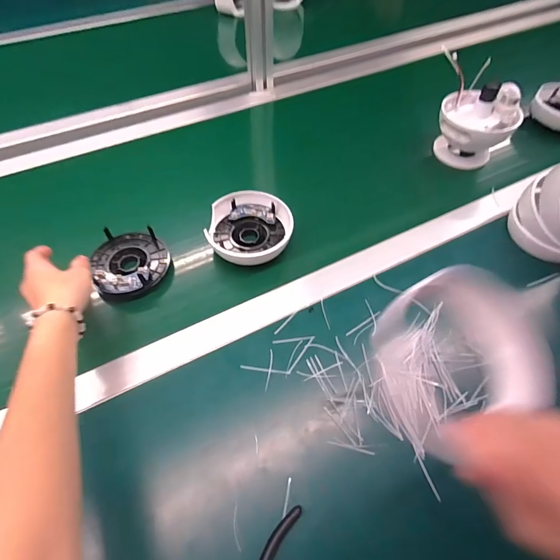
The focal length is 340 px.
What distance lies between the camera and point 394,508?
0.305 meters

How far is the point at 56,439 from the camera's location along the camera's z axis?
242 mm

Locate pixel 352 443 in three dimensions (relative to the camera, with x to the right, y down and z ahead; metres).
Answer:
(0.073, 0.164, 0.335)

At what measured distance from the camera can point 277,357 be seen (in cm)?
38.2

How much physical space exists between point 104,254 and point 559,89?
2.784ft

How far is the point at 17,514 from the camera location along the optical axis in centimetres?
19.3

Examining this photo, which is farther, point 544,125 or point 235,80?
point 235,80

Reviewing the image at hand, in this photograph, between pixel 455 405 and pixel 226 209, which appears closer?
pixel 455 405

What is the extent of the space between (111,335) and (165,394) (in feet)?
0.560

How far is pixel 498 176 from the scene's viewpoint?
73.1 cm

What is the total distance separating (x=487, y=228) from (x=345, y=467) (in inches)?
15.81

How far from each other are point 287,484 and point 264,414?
67mm

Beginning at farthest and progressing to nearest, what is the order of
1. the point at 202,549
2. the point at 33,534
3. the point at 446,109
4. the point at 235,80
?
the point at 235,80 → the point at 446,109 → the point at 202,549 → the point at 33,534

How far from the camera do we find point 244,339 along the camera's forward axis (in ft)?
1.293

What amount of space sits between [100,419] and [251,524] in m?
0.182

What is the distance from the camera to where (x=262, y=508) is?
30.1 centimetres

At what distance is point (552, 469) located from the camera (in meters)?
0.175

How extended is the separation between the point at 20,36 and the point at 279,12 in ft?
2.459

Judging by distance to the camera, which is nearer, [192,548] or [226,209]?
[192,548]

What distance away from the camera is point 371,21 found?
153.0 centimetres

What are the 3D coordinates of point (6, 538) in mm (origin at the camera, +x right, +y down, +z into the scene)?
(-154, 146, 184)

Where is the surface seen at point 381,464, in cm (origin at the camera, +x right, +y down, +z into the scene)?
(9.8, 18.0, 32.4)

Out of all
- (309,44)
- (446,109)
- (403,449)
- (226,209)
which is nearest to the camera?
(403,449)
